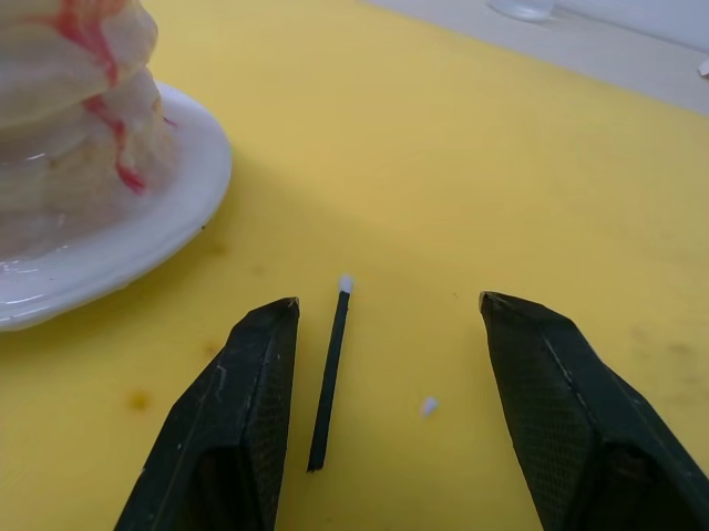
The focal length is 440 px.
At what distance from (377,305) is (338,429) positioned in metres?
0.036

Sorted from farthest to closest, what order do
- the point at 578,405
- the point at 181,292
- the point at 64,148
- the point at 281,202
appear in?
the point at 281,202 > the point at 181,292 > the point at 64,148 > the point at 578,405

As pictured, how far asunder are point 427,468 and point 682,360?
0.086 meters

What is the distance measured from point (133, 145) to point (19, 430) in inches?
2.54

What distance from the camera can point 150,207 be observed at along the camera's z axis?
0.357 feet

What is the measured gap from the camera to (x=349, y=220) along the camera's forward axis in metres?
0.140

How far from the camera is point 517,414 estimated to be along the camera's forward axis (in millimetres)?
81

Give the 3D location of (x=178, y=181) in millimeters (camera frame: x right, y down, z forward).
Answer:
(-48, -22, 118)

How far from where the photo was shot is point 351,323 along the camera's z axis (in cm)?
11.2

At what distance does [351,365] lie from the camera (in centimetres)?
10.3

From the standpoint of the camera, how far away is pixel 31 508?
7.4 centimetres

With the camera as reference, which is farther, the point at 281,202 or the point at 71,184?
the point at 281,202

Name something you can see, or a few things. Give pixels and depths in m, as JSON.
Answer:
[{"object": "short dark match", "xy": [329, 375], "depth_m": 0.101}]

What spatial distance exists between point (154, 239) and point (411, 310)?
6.8 cm

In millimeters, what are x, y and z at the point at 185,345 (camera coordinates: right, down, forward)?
(-40, 20, 100)

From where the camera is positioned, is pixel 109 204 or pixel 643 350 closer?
pixel 109 204

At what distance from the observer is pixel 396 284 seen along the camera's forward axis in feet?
0.406

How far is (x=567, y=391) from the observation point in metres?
0.064
